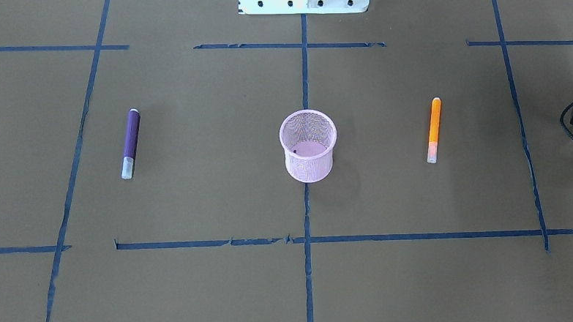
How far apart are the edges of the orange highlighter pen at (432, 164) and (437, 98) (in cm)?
13.1
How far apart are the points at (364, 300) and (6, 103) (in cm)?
73.5
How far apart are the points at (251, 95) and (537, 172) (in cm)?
54.1
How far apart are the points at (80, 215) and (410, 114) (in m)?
0.600
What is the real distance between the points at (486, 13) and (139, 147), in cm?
73.8
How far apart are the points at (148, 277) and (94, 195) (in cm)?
17.6
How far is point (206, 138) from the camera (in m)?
0.903
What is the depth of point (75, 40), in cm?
97.5
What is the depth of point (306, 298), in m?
0.796
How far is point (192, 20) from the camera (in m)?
1.014
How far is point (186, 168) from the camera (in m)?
0.881
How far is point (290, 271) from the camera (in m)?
0.814
